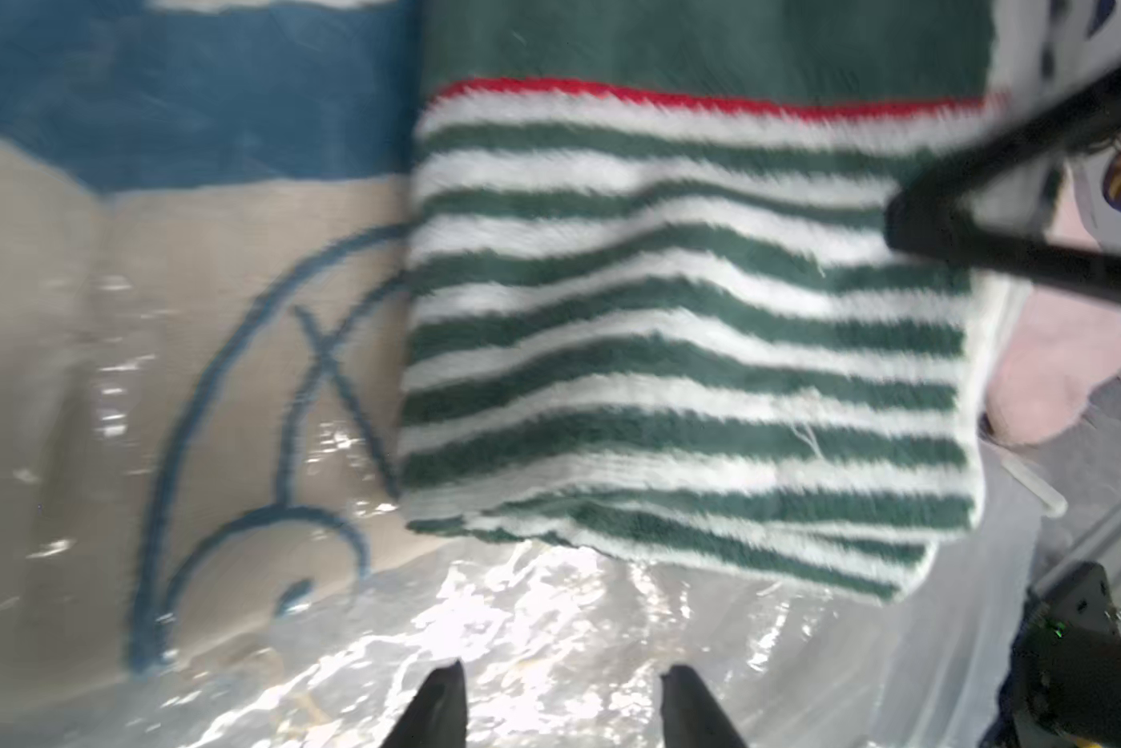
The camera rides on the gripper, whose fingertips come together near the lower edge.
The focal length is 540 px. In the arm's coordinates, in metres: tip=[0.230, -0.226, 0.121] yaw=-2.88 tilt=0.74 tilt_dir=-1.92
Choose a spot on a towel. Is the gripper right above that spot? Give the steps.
Towel: at (680, 340)
Spot straight below the gripper: (428, 586)
Offset right in the picture ≈ 0.036 m
Offset up in the picture ≈ 0.067 m
Picture right, in the arm's axes = (cos(yaw), sin(yaw)) = (cos(-2.88), sin(-2.88)) = (-0.966, -0.259)
Picture up, in the arm's axes = (-sin(yaw), cos(yaw)) = (0.259, -0.966)
Move = offset right × picture right + offset up × picture up = 0.036 × (-0.966, -0.259) + 0.067 × (0.259, -0.966) = (-0.017, -0.074) m
New position = tip + move = (0.230, -0.226) + (-0.017, -0.074) = (0.213, -0.300) m
Length of the move = √((-0.017)² + (-0.074)²) = 0.076 m
Lined up (within 0.02 m)? 0.076 ≥ 0.02, so no
